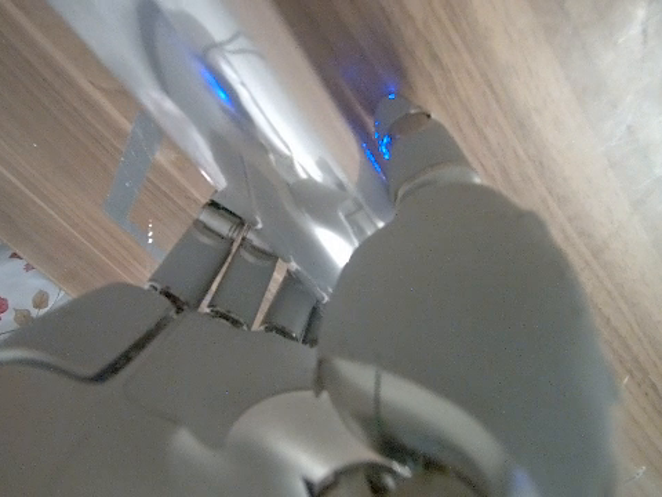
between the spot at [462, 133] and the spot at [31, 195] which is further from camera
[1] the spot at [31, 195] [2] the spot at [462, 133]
1
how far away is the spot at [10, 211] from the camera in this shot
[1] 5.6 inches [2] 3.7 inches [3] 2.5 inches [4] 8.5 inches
4
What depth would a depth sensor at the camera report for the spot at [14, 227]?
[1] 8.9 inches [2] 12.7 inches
1
